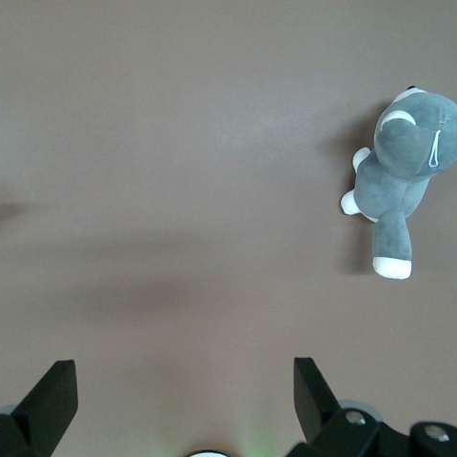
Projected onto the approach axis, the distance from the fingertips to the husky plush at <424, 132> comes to 315 mm.
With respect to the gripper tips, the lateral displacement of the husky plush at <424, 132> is 285 mm to the right.
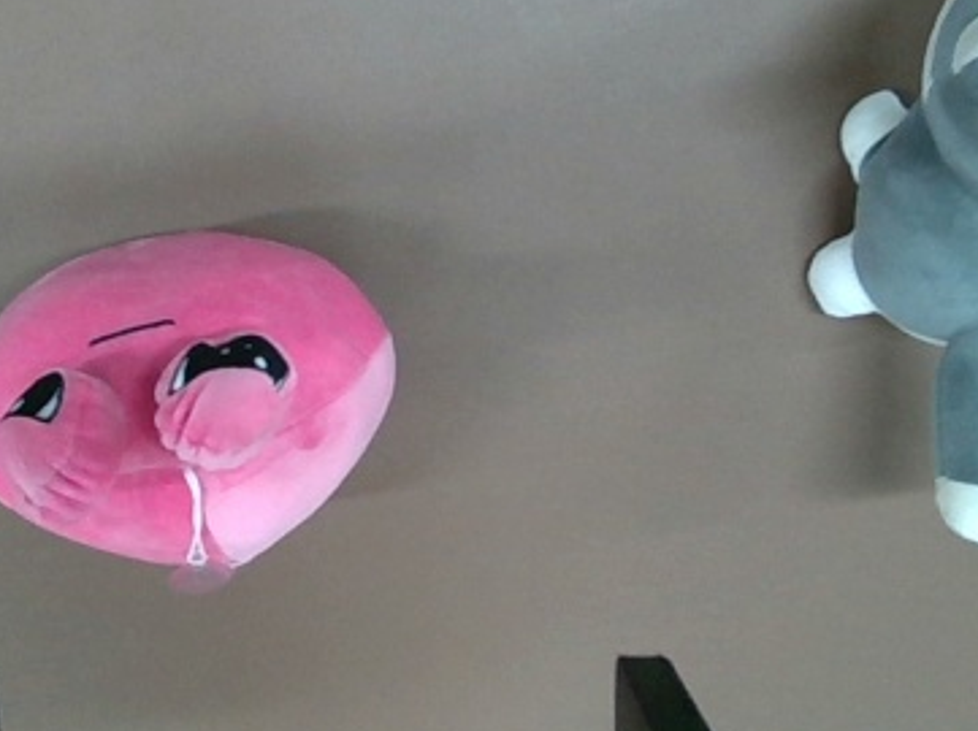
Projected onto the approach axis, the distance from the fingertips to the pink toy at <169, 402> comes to 197 mm.
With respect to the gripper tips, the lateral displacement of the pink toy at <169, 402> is 58 mm to the left.
